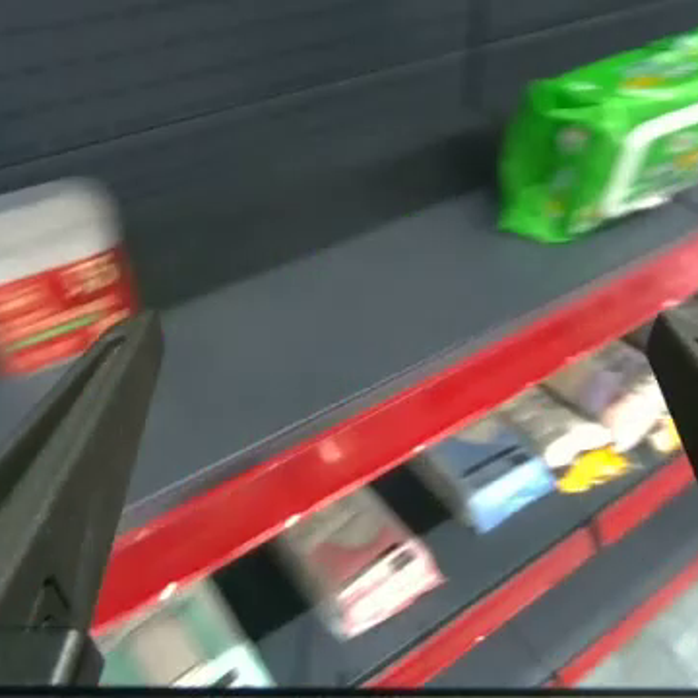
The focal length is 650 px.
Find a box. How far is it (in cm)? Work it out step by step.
Position in the image: (481, 468)
Edge pixels: (442, 499), (526, 447)
Size in the image = sqrt((526 - 442)^2 + (499 - 447)^2) = 99 px
Physical size ≈ 12.4 cm
Distance = focal length * physical size / size in the image = 650 * 12.4 / 99 = 81.4 cm
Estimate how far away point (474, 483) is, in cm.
76.9
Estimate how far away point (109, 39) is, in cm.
49.7
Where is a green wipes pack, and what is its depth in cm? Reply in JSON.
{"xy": [623, 126], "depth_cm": 40.8}
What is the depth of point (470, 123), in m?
0.69
